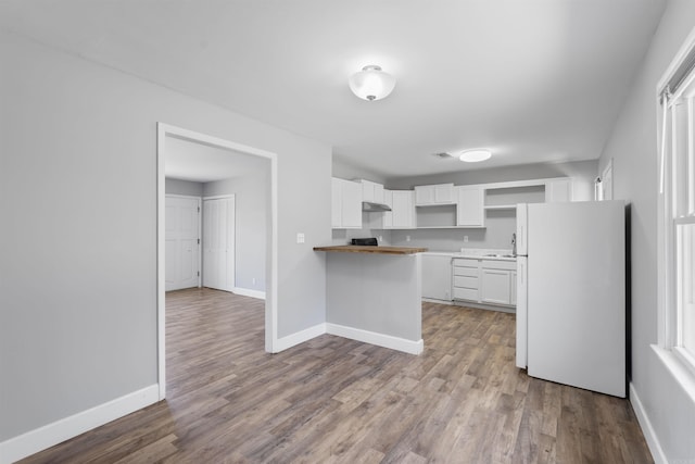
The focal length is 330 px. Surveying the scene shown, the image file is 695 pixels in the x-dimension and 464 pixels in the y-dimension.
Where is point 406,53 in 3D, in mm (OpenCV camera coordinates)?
(383, -1154, 2121)

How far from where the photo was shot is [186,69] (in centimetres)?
231

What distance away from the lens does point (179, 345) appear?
371 centimetres

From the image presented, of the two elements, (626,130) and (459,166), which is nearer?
(626,130)

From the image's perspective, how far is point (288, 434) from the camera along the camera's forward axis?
6.86ft

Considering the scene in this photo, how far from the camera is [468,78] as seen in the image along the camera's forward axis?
8.09 ft

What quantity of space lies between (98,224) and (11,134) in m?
0.65

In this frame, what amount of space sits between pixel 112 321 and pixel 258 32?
212cm

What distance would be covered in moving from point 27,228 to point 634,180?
406 centimetres

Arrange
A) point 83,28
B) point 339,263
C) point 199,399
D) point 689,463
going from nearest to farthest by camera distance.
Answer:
point 689,463, point 83,28, point 199,399, point 339,263

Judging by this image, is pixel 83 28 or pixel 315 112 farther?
pixel 315 112

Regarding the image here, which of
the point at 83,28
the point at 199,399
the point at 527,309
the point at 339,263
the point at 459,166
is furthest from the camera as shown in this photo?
the point at 459,166

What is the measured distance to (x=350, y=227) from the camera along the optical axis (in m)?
5.00

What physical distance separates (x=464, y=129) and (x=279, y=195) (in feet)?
7.19

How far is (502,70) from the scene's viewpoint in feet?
7.64

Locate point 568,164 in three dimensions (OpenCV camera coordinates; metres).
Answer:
(3.59, -1.09, 5.31)

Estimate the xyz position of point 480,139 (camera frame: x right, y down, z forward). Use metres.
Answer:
(1.66, -1.15, 4.09)

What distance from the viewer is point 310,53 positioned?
2.13m

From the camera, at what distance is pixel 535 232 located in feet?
9.39

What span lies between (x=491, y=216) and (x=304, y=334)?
13.5ft

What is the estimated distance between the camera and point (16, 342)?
187 centimetres

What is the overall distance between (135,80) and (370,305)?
9.78 ft

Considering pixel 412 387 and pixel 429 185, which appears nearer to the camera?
pixel 412 387
